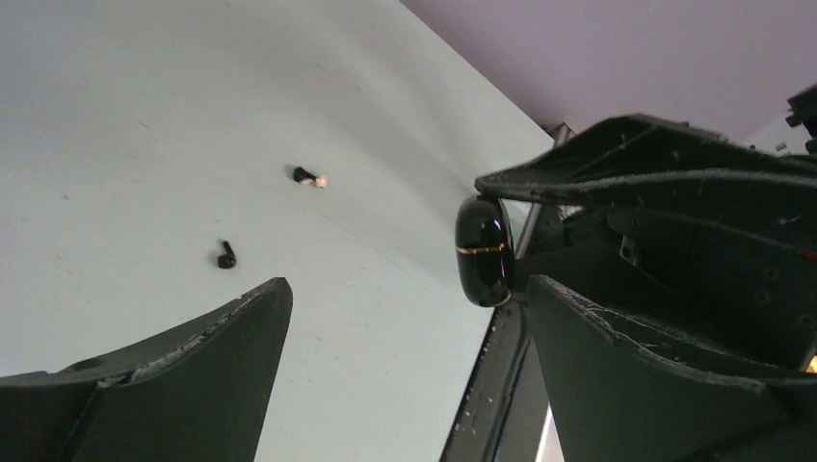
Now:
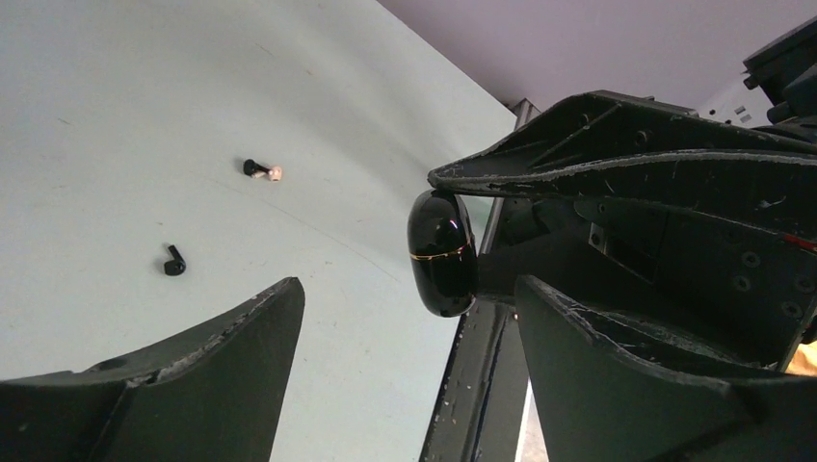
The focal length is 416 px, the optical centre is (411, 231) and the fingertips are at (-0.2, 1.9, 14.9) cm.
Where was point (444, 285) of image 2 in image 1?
[484, 276]
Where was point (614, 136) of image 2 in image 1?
[647, 155]
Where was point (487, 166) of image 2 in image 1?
[529, 176]
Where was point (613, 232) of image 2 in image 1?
[643, 245]
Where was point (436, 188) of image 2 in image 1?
[482, 192]
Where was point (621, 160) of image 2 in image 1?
[652, 175]
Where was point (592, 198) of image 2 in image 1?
[624, 210]
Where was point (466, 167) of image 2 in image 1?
[510, 176]
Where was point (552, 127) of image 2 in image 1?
[590, 144]
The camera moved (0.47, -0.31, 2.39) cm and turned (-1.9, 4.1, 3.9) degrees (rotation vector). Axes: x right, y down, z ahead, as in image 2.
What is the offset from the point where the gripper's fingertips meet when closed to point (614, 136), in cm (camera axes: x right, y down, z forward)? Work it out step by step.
Same point in image 1: (647, 155)
Lens distortion: small
With the camera's turn undone = (647, 155) rotated by (1.9, -4.1, -3.9) degrees = (605, 129)
Parallax in x = 605 - 614 = -9 px, too small to triangulate
Depth by eye ≈ 16.2 cm
Right of the camera = (x - centre x) × depth / focal length = (614 - 411) × 16.2 / 416 = 7.9 cm
Down from the camera = (y - centre y) × depth / focal length = (136 - 231) × 16.2 / 416 = -3.7 cm
Offset = (right, down, depth) - fingertips = (7.9, -3.7, 16.2) - (-0.2, 1.9, 14.9) = (8.1, -5.6, 1.3) cm
Between the fingers? no
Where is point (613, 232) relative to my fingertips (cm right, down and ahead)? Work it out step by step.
Same point in image 1: (643, 245)
Lens distortion: too large to triangulate
Depth by eye ≈ 18.6 cm
Right of the camera = (x - centre x) × depth / focal length = (613 - 411) × 18.6 / 416 = 9.0 cm
Down from the camera = (y - centre y) × depth / focal length = (232 - 231) × 18.6 / 416 = 0.0 cm
Offset = (right, down, depth) - fingertips = (9.0, 0.0, 18.6) - (-0.2, 1.9, 14.9) = (9.2, -1.9, 3.7) cm
Between the fingers? no
